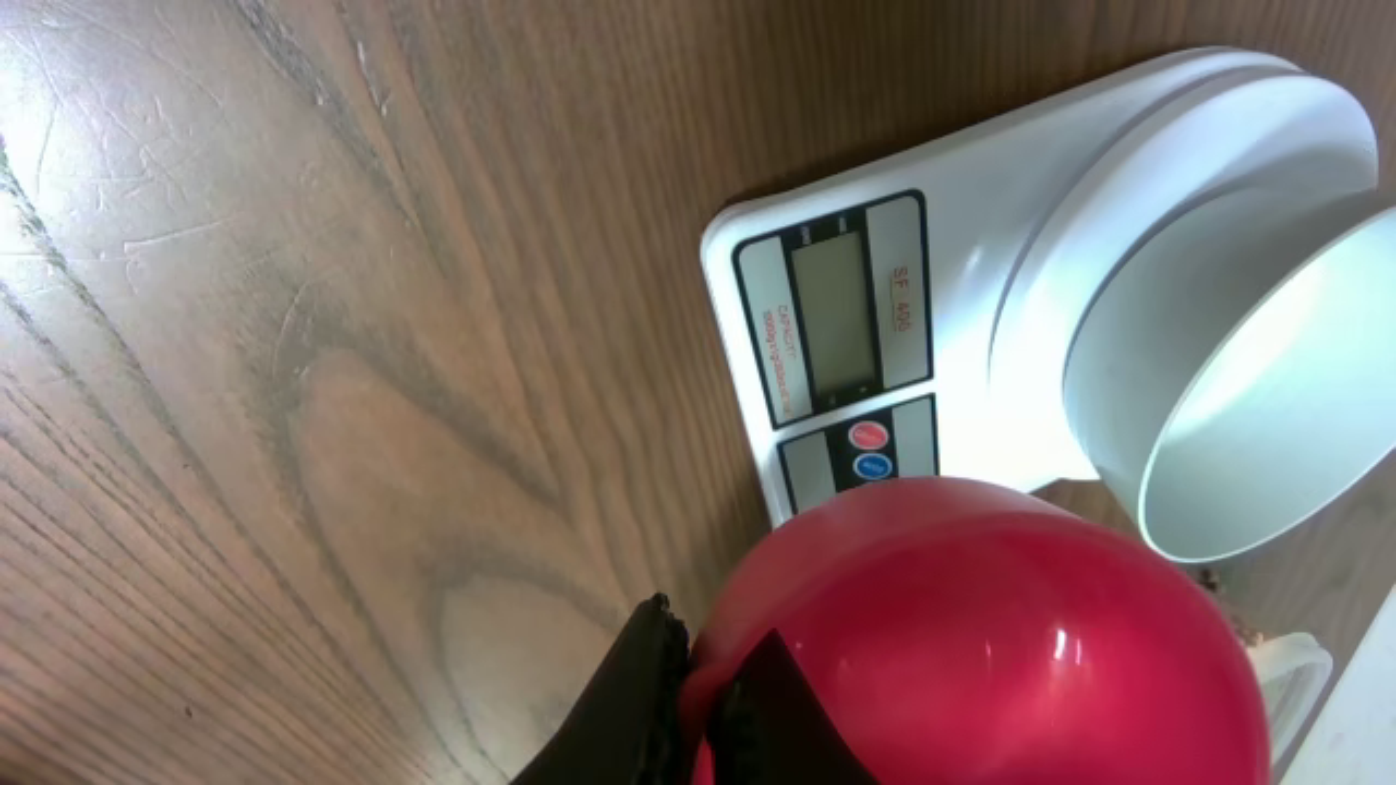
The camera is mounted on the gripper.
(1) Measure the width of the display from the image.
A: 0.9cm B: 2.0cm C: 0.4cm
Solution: B
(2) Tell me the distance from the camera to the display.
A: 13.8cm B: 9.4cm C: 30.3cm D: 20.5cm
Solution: D
